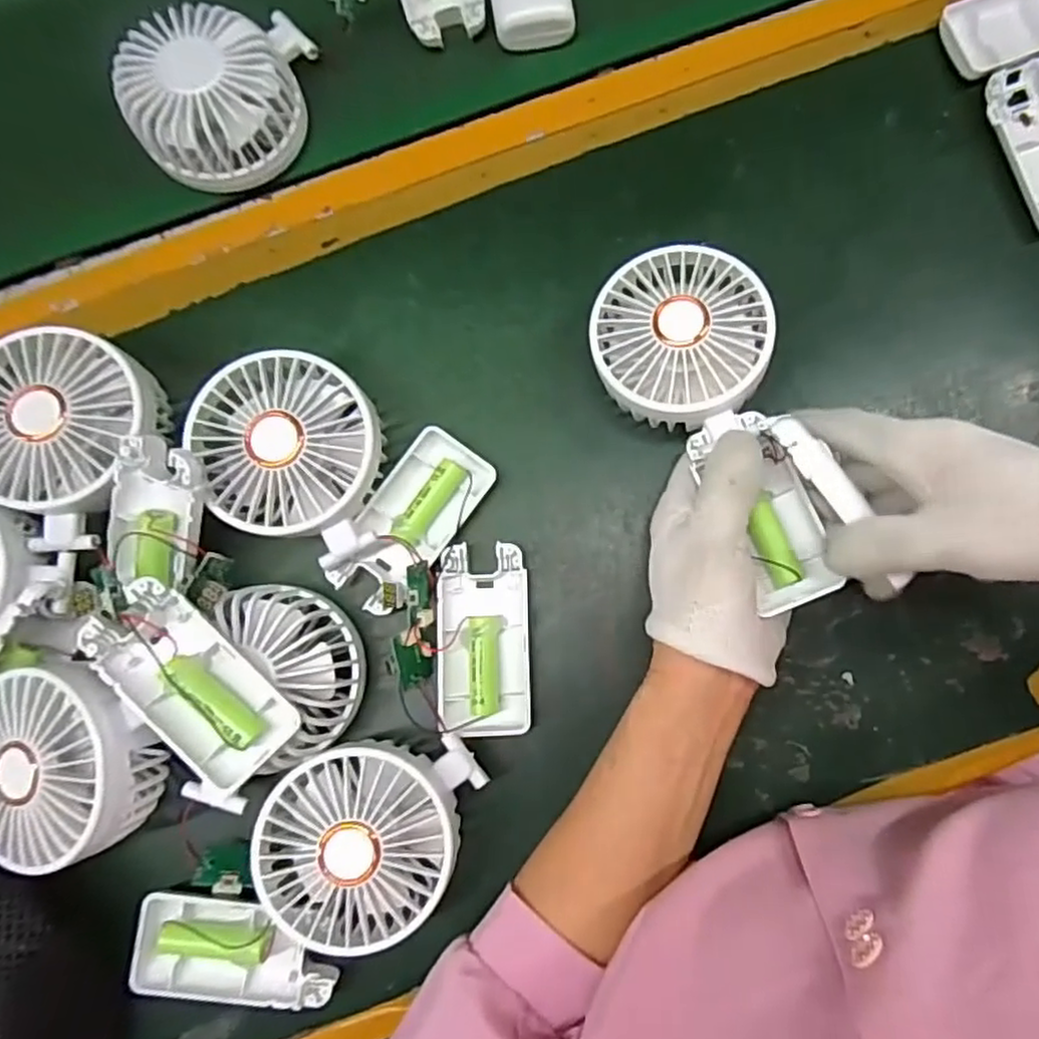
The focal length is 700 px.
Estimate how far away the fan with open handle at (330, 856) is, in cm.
32.8
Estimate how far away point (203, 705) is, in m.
0.294
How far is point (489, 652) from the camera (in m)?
0.347
